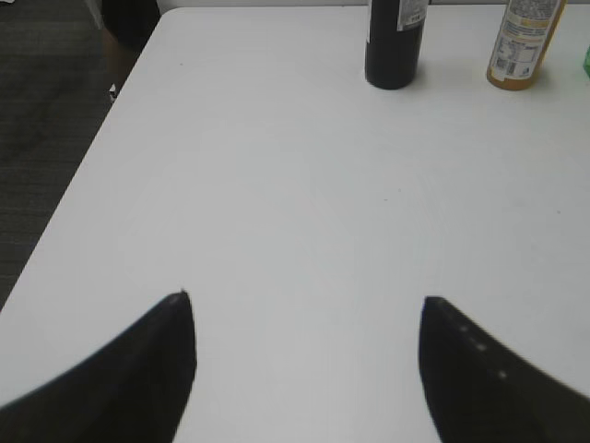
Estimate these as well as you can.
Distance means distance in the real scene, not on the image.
1. Checking: how far is the point at (5, 149) from the point at (483, 80)?
165.8 centimetres
2. Could you estimate how far the point at (320, 265) is from the camera?
38.5 centimetres
3. Who's closer to the camera, the point at (445, 283) or the point at (5, 149)?
The point at (445, 283)
4. How far is the point at (320, 265) from the point at (384, 359)?
9.2 centimetres
5. What's the distance from my viewpoint to the point at (72, 106)?
174.4 centimetres
6. Depth of the point at (450, 53) from the viewer?
56.3 centimetres
7. hey which is further back, the point at (483, 80) or the point at (384, 359)
The point at (483, 80)
